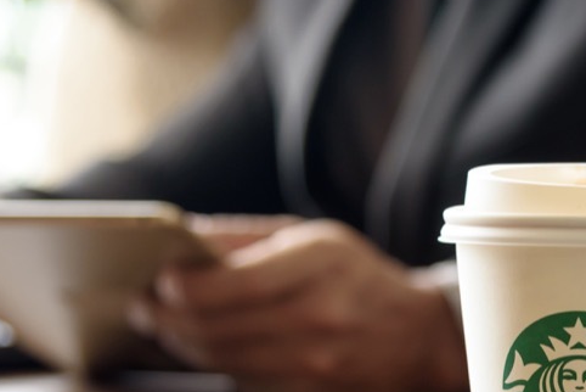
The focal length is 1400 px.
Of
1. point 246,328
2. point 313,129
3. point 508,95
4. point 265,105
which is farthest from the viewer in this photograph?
point 265,105

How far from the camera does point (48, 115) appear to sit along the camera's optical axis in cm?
238

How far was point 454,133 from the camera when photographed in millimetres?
1396

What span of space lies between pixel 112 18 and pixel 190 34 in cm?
12

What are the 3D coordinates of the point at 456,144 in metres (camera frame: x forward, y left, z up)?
(1.39, -0.16, 0.05)

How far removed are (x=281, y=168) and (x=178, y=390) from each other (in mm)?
935

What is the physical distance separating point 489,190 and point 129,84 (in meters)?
1.75

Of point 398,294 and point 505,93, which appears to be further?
point 505,93

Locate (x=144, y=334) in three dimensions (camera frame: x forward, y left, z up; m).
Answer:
(1.12, 0.12, -0.11)

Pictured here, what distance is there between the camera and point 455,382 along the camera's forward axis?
40.1 inches

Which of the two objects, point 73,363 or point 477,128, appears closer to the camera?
point 73,363

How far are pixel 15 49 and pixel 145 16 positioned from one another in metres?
2.55

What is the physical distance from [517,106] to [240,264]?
46cm

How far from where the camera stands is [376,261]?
105 centimetres

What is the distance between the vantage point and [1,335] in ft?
4.15

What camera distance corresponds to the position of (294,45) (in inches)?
72.7

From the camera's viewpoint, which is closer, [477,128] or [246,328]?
[246,328]

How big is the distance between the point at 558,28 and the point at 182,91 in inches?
38.1

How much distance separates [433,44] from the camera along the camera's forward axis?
153cm

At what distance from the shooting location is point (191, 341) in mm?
1014

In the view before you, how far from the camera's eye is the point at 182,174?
1.93 meters

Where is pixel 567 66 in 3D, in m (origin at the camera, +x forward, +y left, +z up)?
(1.33, -0.26, 0.12)

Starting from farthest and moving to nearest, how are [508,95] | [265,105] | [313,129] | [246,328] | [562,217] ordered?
[265,105] → [313,129] → [508,95] → [246,328] → [562,217]
